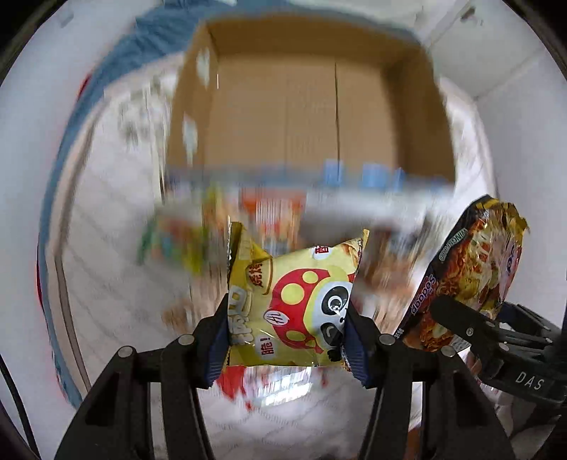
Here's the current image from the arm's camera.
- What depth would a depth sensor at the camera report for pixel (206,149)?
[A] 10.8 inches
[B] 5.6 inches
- A
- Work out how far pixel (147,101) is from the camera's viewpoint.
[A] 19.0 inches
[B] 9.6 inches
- B
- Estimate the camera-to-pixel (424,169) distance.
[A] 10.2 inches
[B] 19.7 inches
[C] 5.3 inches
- A
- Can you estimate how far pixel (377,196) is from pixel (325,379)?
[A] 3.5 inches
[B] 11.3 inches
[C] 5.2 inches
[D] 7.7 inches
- B
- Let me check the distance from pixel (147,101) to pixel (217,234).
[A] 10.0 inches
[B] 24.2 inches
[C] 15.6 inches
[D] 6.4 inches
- A
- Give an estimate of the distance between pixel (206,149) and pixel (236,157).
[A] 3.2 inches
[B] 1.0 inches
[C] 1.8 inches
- C
